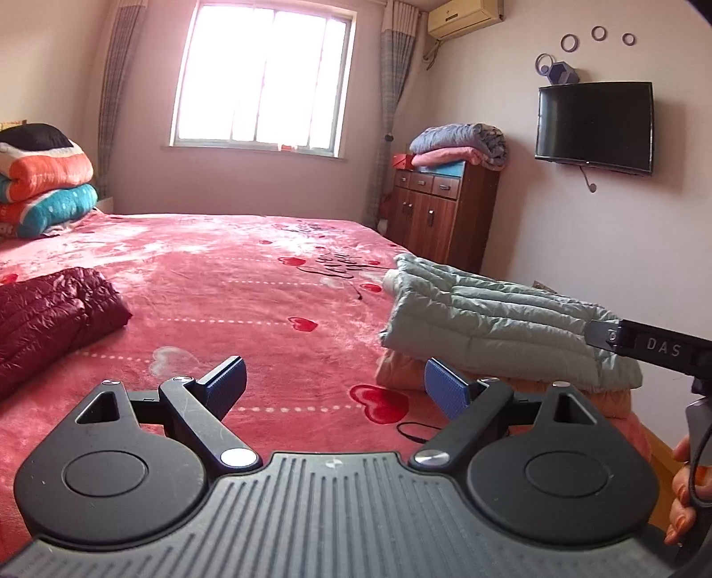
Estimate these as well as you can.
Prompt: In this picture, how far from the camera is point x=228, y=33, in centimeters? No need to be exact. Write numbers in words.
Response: One hundred ninety-three centimetres

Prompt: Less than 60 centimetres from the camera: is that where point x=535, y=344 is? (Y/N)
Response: Y

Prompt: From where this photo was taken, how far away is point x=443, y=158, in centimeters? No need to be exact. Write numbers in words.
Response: One hundred seventy-one centimetres

